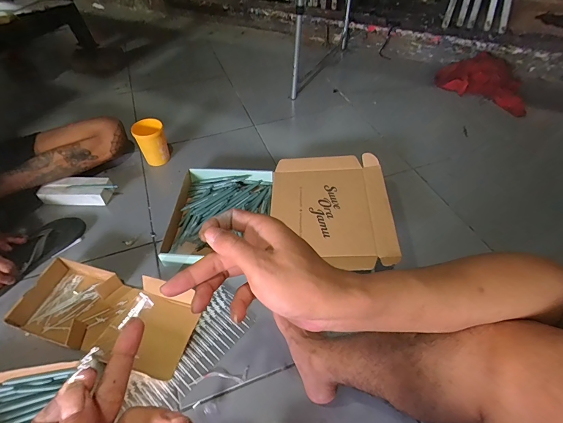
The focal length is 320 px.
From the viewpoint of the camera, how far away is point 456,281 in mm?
284

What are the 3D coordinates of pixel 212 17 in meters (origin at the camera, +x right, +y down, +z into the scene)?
(-0.369, -1.035, 1.706)

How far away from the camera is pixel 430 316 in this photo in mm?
269

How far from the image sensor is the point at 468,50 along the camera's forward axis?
1291mm

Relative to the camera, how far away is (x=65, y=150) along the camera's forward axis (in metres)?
0.90

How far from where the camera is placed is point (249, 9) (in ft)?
5.37

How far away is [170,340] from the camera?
2.160ft

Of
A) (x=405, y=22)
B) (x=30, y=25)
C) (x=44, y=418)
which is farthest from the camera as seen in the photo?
(x=405, y=22)

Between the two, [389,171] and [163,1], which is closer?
[389,171]

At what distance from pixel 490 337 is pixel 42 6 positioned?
1.64 meters

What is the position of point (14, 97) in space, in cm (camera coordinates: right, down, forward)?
(-110.7, -47.2, 132.4)

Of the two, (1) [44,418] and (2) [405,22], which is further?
(2) [405,22]

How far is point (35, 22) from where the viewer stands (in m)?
1.27

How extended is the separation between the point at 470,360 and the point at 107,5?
2469mm

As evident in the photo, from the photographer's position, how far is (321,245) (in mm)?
747

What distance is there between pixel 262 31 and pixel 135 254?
135.9cm

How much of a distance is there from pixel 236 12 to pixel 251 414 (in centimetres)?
178.2

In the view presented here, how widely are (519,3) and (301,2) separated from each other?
82.7cm

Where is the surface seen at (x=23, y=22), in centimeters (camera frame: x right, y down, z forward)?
(-99.6, -73.0, 123.4)

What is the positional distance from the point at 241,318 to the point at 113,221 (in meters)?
0.75

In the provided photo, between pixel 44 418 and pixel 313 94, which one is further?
pixel 313 94

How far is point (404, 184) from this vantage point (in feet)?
3.37

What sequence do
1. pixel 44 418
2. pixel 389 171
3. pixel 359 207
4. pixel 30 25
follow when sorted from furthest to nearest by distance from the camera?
pixel 30 25, pixel 389 171, pixel 359 207, pixel 44 418
